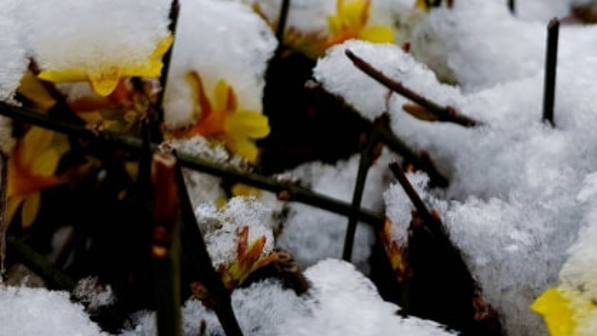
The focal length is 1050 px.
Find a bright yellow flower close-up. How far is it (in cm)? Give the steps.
Position in the image: (112, 70)
Edge pixels: (40, 77), (162, 60)
Size in pixels = √((162 − 40)² + (77 − 60)²) = 123 px
Physical size ≈ 2.0 cm
Distance = focal length × physical size / size in pixels = 1050 × 2.0 / 123 = 17.1 cm
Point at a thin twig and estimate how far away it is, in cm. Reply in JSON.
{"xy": [169, 303], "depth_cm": 11.6}
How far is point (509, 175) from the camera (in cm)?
18.6
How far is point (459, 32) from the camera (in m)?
0.236
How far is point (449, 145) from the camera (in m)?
0.197
